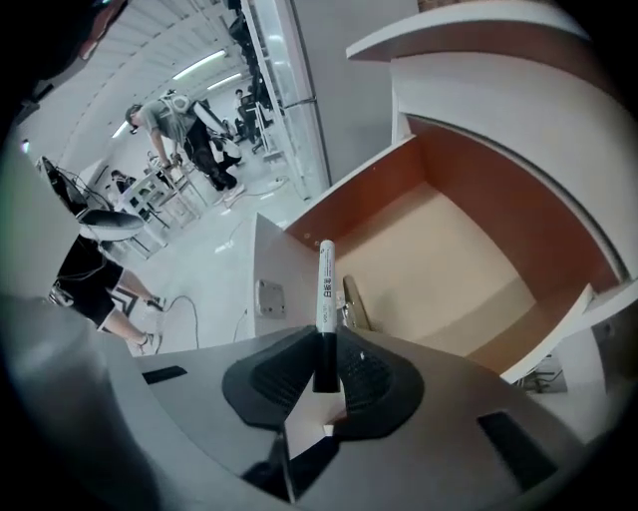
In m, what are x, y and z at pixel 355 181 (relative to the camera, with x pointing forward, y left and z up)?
(0.215, -0.044, 0.112)

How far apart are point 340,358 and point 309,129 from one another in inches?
23.58

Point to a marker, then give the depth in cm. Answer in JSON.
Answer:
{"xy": [324, 284], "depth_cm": 12.2}

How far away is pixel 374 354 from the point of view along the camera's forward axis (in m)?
0.067

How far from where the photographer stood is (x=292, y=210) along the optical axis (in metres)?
1.140

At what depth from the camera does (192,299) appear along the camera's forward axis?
0.805 meters

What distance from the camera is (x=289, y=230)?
0.838 feet

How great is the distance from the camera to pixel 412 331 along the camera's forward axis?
0.566 ft

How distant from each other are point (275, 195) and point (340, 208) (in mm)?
1292

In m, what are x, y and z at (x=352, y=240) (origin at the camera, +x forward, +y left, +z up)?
(0.278, -0.048, 0.027)

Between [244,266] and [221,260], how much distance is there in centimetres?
24.6

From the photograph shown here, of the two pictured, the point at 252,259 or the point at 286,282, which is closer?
the point at 252,259

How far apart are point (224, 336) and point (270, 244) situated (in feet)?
2.506

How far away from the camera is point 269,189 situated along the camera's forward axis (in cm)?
142.9

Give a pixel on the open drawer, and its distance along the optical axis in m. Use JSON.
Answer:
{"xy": [449, 264], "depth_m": 0.176}

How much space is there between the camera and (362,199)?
9.51 inches

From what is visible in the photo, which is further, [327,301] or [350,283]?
[350,283]

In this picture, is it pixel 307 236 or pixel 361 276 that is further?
pixel 307 236

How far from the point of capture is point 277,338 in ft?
0.272
